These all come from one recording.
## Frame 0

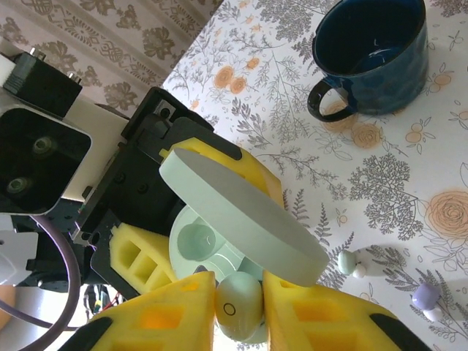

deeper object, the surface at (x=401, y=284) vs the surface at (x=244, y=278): the surface at (x=401, y=284)
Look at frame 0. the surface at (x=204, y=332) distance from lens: 7 cm
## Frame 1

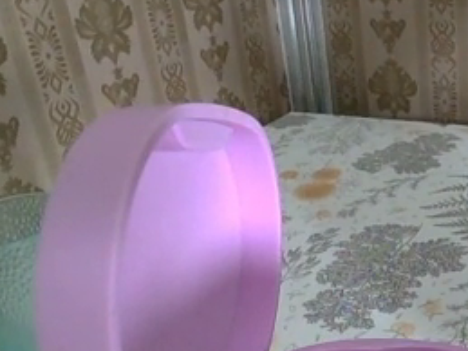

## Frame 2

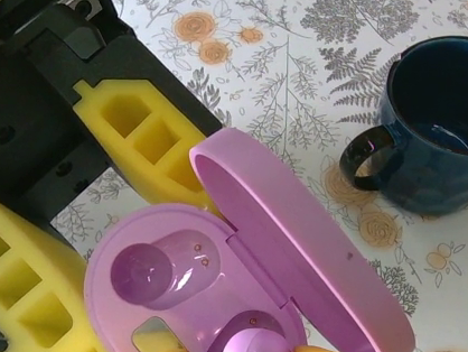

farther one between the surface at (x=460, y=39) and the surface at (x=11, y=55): the surface at (x=460, y=39)
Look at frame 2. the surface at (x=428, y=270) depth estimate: 29 cm
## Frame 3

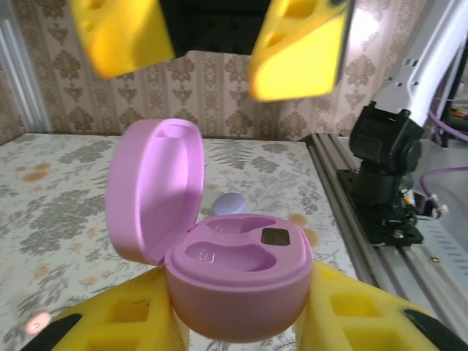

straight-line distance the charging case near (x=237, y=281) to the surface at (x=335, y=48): 8 cm
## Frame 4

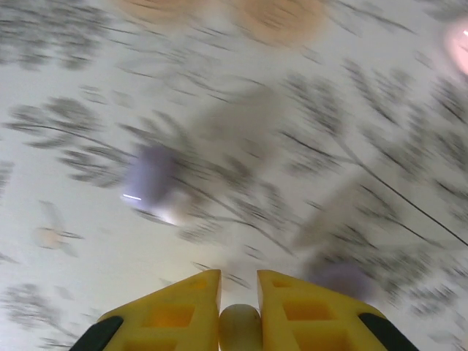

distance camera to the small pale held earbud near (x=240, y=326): 8 cm
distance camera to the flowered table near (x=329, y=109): 10 cm
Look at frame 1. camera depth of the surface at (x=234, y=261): 11 cm
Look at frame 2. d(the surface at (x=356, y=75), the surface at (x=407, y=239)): 15 cm
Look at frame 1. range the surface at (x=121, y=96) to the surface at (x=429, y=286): 39 cm
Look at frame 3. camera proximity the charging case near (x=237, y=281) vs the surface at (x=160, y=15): the charging case near (x=237, y=281)
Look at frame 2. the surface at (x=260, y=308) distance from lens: 10 cm
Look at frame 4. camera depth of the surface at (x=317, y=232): 10 cm
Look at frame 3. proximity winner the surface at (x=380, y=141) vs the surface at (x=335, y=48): the surface at (x=335, y=48)
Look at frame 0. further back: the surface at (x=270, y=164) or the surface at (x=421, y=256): the surface at (x=270, y=164)
